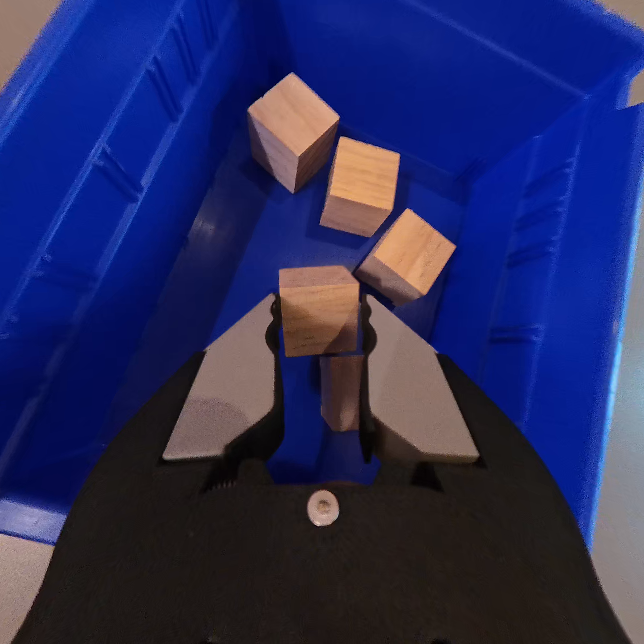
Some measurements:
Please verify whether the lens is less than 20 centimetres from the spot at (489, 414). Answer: Yep.
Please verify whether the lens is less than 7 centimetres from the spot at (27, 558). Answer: Nope.
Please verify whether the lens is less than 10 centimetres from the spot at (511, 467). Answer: Yep.
